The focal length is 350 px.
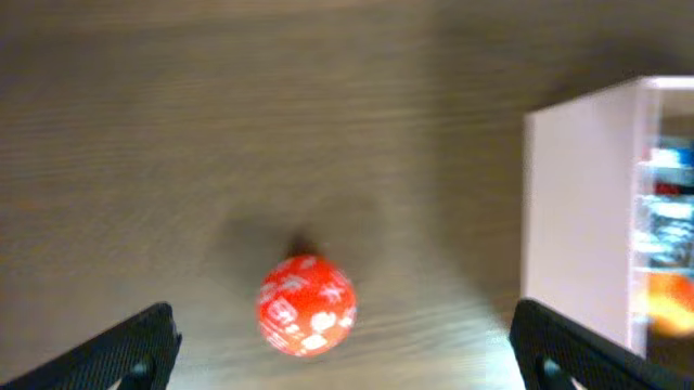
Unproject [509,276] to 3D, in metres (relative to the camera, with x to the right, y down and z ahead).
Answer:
(0.128, 0.065, 0.280)

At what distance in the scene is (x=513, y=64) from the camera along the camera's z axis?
0.276 m

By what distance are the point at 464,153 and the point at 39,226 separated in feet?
1.108

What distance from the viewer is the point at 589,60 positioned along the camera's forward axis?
0.905 feet

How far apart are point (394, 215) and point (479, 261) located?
0.078 metres

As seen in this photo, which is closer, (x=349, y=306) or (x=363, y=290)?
(x=349, y=306)

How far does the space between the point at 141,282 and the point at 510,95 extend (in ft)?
1.068

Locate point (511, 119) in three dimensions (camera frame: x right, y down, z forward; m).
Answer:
(0.129, -0.060, 0.277)

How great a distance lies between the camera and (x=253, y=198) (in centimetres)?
27.5

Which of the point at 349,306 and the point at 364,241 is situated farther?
the point at 364,241

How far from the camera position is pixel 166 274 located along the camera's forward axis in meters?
0.275

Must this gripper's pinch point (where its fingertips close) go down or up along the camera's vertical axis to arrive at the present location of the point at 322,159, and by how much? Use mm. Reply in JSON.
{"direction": "up", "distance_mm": 62}

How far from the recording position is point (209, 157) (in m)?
0.273

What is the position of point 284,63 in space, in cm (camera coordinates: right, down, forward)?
(-5.0, -10.3, 27.2)

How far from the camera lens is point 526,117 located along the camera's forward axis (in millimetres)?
277

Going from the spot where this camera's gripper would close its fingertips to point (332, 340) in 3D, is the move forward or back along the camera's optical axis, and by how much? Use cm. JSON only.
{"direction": "forward", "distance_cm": 13.1}

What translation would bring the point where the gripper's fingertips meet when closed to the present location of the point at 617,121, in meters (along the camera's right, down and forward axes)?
(0.142, -0.073, 0.087)

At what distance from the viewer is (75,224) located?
0.272 meters

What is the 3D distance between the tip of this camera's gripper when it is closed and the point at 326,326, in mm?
135

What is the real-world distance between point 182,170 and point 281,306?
135 mm

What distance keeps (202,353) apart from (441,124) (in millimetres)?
262

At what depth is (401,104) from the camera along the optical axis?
0.902 feet

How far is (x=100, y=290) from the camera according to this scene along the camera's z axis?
0.274m

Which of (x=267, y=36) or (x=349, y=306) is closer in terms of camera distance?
(x=349, y=306)

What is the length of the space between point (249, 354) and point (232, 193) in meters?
0.129
